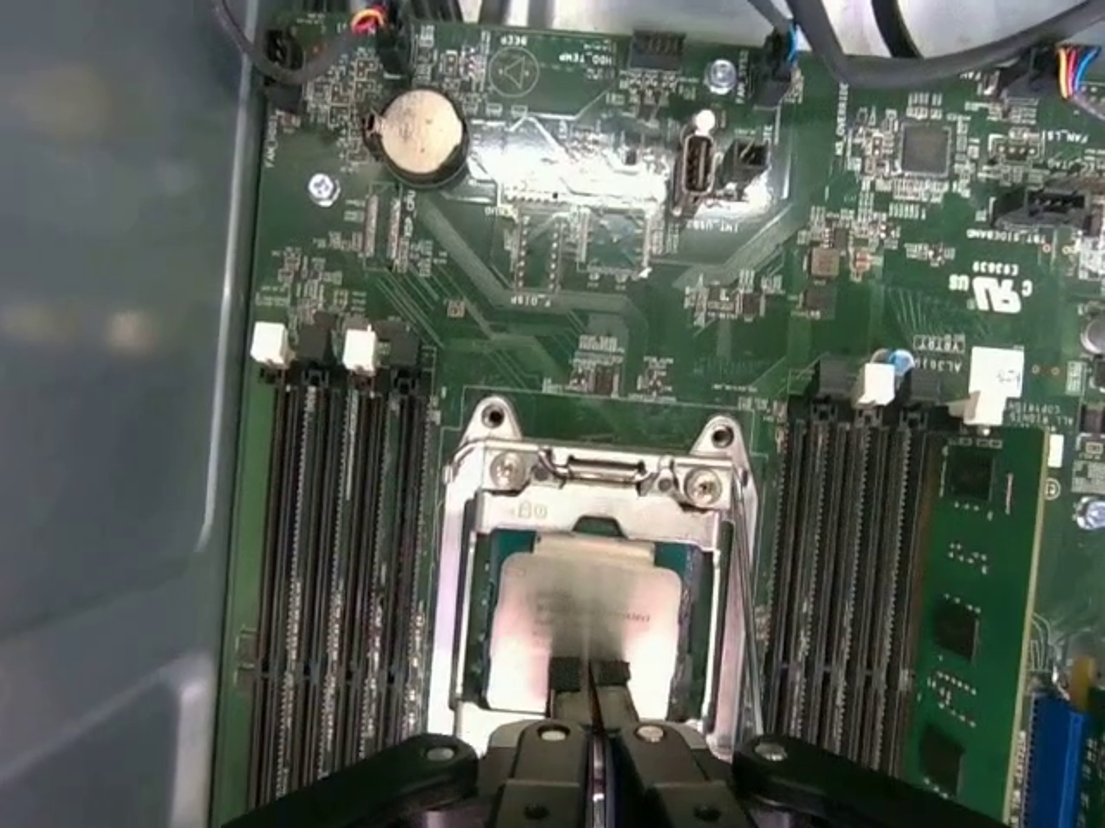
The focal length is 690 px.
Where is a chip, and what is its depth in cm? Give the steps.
Location: (926, 142)
Opposite edges: (923, 175), (928, 122)
Size in the image = √((928 - 923)² + (175 - 122)²) = 53 px
Physical size ≈ 1.3 cm
Distance = focal length · physical size / size in the image = 690 · 1.3 / 53 = 16.9 cm
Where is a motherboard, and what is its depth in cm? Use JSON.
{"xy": [677, 357], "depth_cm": 16.7}
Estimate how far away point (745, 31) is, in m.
0.18
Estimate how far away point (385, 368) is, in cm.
16.0
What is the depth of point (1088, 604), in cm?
16.7
